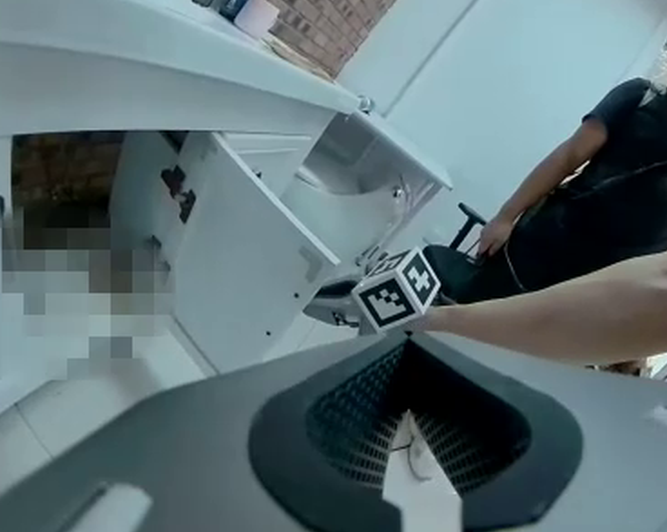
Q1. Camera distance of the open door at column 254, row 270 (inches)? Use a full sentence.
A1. The open door at column 254, row 270 is at a depth of 17.9 inches.

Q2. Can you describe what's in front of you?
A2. I see a tilted view of a room with a white counter and a white cabinet whose door is open, with part of the view near it pixelated. On the right, someone in dark clothing is standing by a pale wall, and a bare arm reaches in near a cube with black-and-white patterns. My gripper, with its dark ridged opening, fills the bottom of the view.

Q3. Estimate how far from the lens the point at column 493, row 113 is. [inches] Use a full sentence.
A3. The depth of the point at column 493, row 113 is 43.7 inches.

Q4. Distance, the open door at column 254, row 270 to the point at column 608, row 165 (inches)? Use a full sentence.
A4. The distance separating the open door at column 254, row 270 and the point at column 608, row 165 is roughly 31.0 inches.

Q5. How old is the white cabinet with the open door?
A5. I can't tell the cabinet's age from this photo.

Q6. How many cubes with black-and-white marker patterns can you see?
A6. I can see one cube with black-and-white marker patterns.

